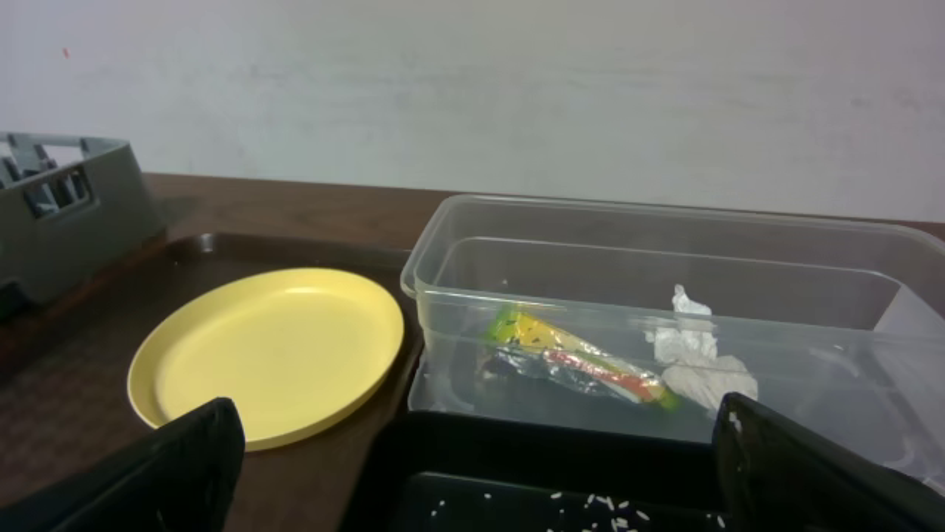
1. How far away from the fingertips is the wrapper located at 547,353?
Approx. 19.4 centimeters.
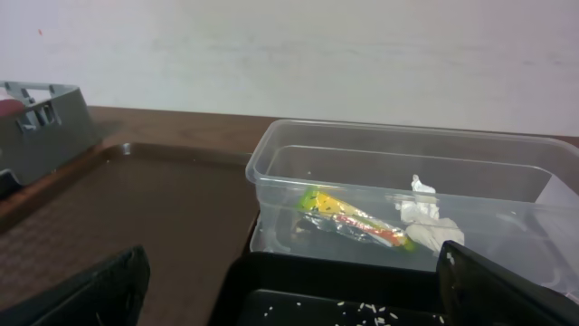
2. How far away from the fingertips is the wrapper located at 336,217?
Approx. 19.6 centimeters.
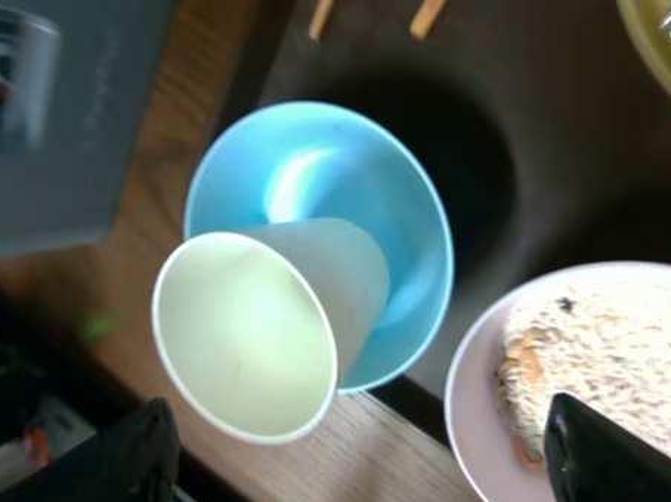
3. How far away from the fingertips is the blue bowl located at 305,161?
Approx. 15.4 centimeters.
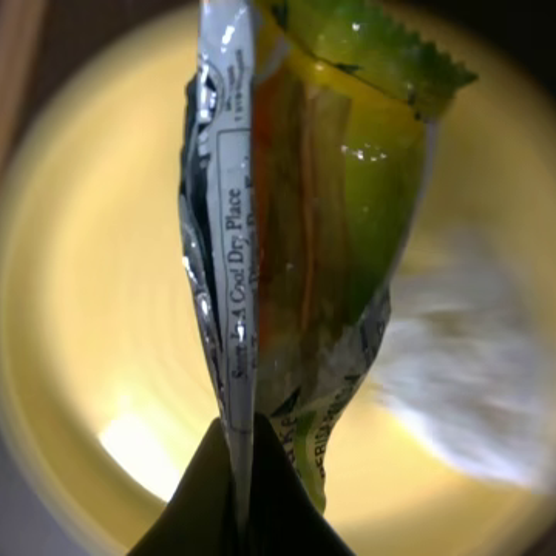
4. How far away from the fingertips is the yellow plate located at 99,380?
Approx. 9.3 centimeters.
